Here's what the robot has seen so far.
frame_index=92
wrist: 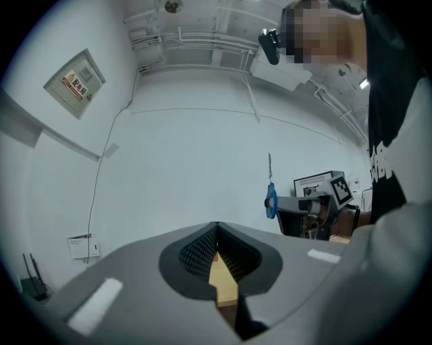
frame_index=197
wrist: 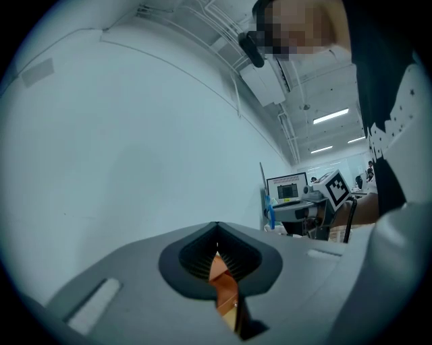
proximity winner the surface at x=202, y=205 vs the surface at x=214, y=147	The surface at x=202, y=205.
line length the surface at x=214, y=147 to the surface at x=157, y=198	50.6cm.
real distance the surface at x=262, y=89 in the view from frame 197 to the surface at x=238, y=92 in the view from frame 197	44.5cm.
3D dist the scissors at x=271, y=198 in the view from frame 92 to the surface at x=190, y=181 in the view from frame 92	78.4cm.
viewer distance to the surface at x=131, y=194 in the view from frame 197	33.2cm.
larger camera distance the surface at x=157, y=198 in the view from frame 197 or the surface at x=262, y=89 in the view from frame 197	The surface at x=262, y=89 in the view from frame 197.
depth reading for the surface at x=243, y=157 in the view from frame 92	101.2cm.
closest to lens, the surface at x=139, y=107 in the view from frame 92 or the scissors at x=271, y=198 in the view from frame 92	The scissors at x=271, y=198 in the view from frame 92.
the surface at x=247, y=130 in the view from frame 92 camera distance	110.2cm.
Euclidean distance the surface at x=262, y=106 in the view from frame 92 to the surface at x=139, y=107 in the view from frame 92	168.9cm.
